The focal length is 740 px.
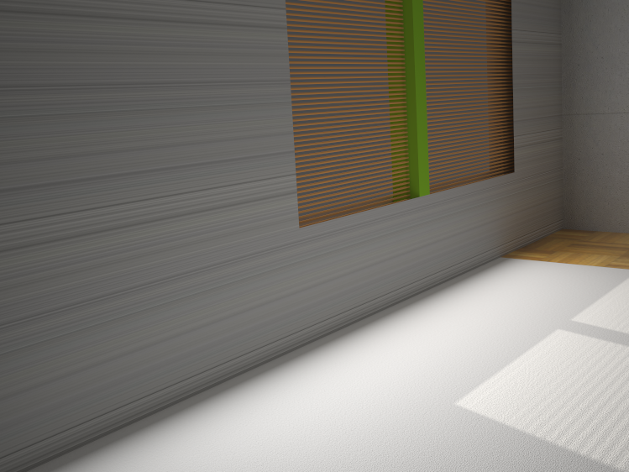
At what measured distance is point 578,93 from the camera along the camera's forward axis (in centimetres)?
680

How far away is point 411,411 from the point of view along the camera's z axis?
3.23 m

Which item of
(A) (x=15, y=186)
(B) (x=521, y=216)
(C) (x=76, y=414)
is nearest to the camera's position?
(A) (x=15, y=186)

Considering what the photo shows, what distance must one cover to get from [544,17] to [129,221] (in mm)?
4720

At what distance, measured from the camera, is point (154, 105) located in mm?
3237

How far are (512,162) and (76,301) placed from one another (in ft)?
14.2

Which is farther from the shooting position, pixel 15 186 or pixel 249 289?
pixel 249 289

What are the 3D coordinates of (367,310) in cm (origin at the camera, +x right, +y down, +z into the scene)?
(33, 46, 463)

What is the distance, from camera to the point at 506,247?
6159 millimetres

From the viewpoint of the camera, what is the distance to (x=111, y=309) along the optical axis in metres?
3.14

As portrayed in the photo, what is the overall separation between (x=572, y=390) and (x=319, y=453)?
4.05ft

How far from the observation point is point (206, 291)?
11.7 feet

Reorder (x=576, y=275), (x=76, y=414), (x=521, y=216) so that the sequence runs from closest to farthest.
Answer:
(x=76, y=414)
(x=576, y=275)
(x=521, y=216)

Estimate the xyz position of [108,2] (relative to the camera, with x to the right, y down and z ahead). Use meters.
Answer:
(-0.84, -0.96, 3.02)

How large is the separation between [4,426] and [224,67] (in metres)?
1.84

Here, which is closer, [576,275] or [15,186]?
[15,186]

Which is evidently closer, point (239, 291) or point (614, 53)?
point (239, 291)

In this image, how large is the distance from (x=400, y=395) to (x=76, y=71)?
198 centimetres

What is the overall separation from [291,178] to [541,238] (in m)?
3.51

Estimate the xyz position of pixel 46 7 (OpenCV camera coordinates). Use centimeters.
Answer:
(-102, -87, 281)

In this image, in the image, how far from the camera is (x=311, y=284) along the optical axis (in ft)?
13.7

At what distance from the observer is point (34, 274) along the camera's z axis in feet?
9.37

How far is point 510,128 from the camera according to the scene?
21.6ft
